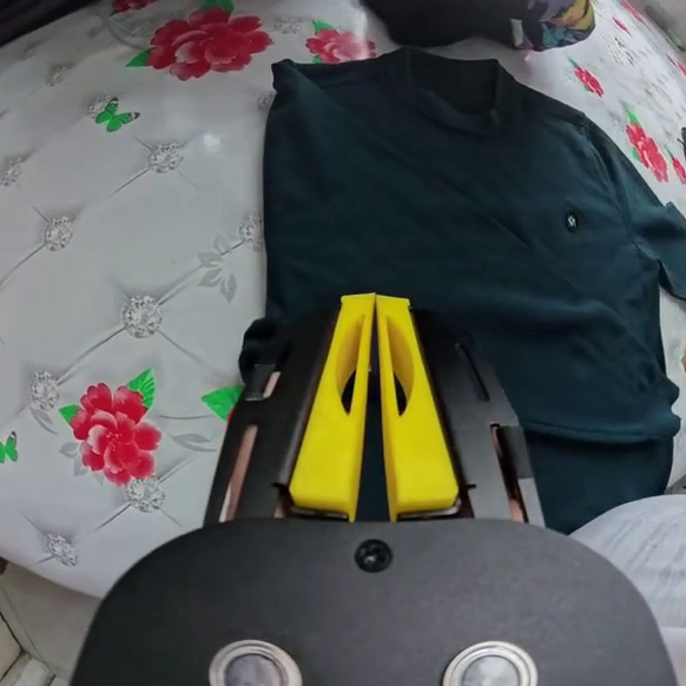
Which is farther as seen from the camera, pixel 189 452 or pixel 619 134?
pixel 619 134

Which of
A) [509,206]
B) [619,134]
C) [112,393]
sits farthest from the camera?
[619,134]

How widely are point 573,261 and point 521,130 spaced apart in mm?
182

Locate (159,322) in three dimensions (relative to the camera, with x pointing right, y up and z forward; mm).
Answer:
(-151, 13, 252)

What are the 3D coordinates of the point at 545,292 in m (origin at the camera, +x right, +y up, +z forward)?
(0.203, 0.047, 0.293)

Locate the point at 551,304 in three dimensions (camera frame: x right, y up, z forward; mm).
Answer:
(208, 34, 291)

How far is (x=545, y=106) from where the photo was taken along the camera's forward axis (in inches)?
13.15

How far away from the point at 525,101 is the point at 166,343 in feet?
1.683

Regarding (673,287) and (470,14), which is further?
(673,287)

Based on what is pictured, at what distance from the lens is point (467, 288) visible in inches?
11.03

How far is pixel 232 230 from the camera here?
266 millimetres

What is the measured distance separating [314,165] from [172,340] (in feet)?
0.619

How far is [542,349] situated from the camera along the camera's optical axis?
0.287 m

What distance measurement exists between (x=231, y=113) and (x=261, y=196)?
10.5 centimetres

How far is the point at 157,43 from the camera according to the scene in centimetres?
26.1

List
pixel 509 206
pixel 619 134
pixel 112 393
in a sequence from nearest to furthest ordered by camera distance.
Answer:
pixel 112 393, pixel 509 206, pixel 619 134

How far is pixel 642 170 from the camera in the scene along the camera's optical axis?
0.389 metres

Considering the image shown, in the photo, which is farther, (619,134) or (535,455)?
(619,134)

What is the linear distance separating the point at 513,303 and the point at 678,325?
1.296ft

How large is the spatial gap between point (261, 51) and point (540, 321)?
0.429m

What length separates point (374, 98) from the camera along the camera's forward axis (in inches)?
11.39

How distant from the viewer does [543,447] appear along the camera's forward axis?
0.287 m

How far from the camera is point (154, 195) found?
0.842 feet
